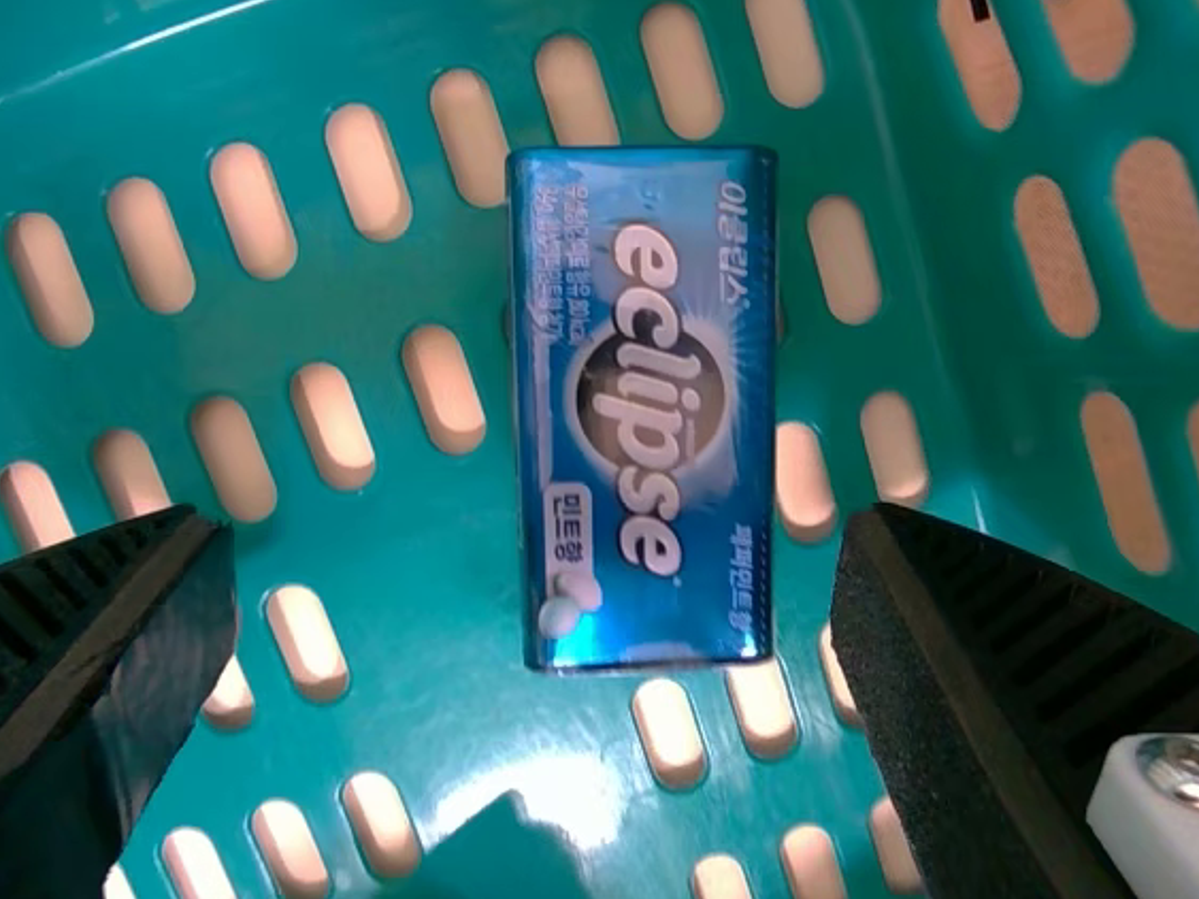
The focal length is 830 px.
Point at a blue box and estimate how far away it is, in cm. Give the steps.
Pixel: (646, 214)
Edge pixels: (640, 148), (649, 668)
Size in pixels = √((649 - 640)² + (668 - 148)²) = 520 px
Actual size ≈ 7.2 cm
Depth = focal length · actual size / size in pixels = 830 · 7.2 / 520 = 11.5 cm
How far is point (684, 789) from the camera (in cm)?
15.5
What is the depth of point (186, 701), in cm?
10.1
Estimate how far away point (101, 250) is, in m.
0.137
